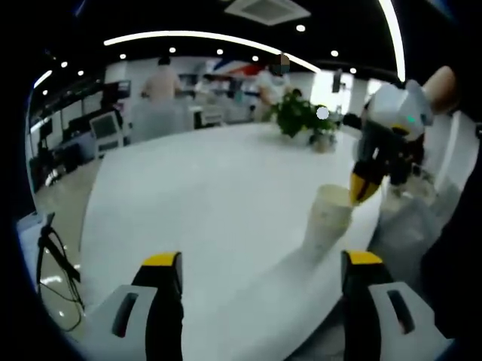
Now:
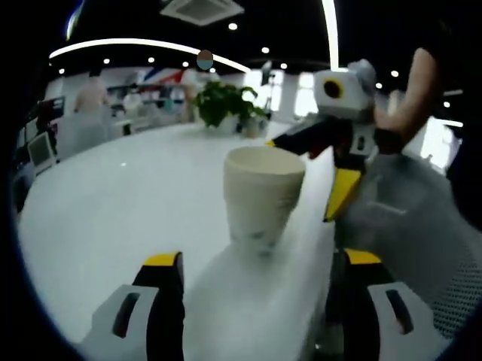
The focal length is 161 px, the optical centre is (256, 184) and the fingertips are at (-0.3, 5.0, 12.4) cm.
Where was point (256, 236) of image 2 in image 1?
[318, 248]
